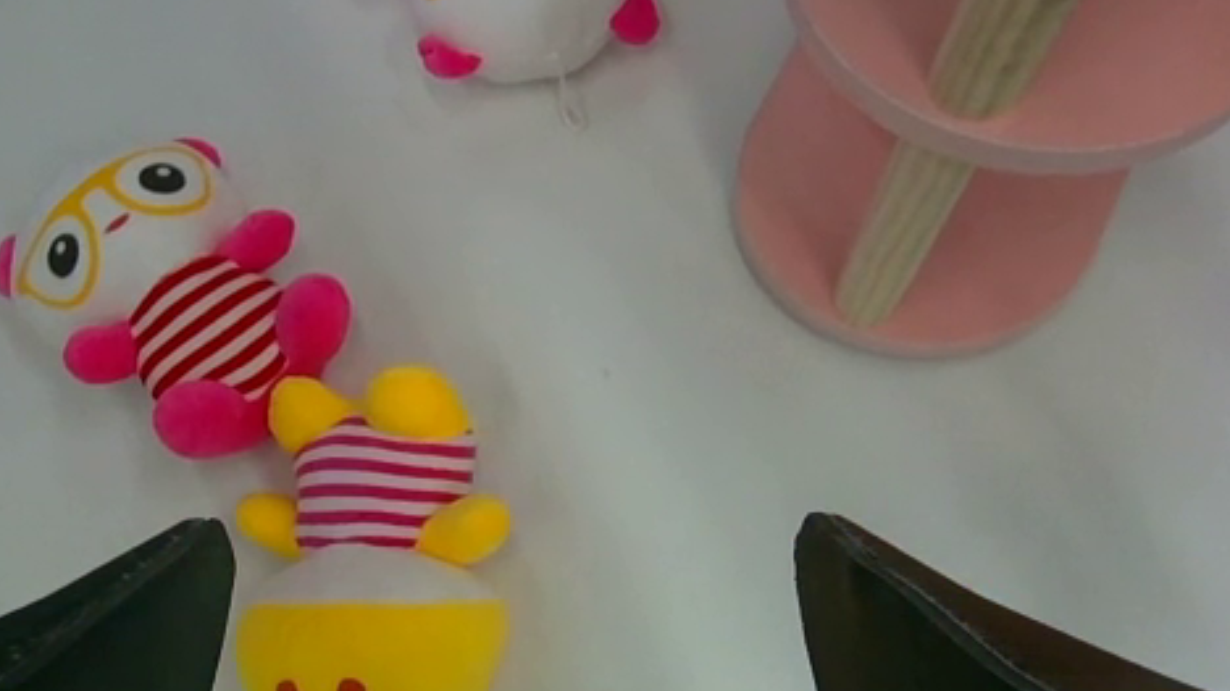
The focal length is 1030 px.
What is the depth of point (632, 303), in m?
0.537
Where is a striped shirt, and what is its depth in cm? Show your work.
Pixel: (369, 487)
Edges: (298, 483), (471, 483)
Span in pixels = 471 - 298 = 173 px
Real span ≈ 7.9 cm
Distance = focal length · real span / span in pixels = 1030 · 7.9 / 173 = 47.0 cm
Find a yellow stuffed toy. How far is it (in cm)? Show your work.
Pixel: (369, 647)
Edges: (261, 588), (487, 588)
Span in pixels = 487 - 261 = 226 px
Real span ≈ 9.8 cm
Distance = focal length · real span / span in pixels = 1030 · 9.8 / 226 = 44.7 cm
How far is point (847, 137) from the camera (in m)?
0.516
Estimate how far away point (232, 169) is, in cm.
59.7
